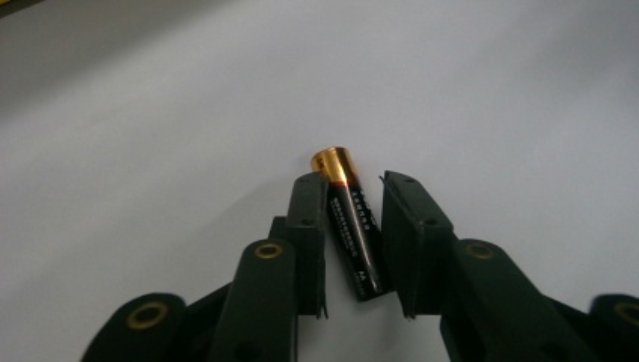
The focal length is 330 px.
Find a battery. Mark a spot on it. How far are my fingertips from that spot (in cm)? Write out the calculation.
Where the fingertips would meet: pixel (349, 199), depth ≈ 11.2 cm
Battery: pixel (357, 236), depth ≈ 8.9 cm
Forward = object depth - fingertip depth = 8.9 - 11.2 = -2.3 cm
Right of the fingertips ≈ 0.0 cm
Down from the fingertips ≈ 0.9 cm
Straight-line distance = sqrt(forward^2 + right^2 + down^2) = sqrt((-2.3)^2 + 0.0^2 + 0.9^2) = 2.5 cm
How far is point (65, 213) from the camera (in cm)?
10.6
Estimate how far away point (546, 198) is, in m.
0.12
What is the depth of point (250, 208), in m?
0.11
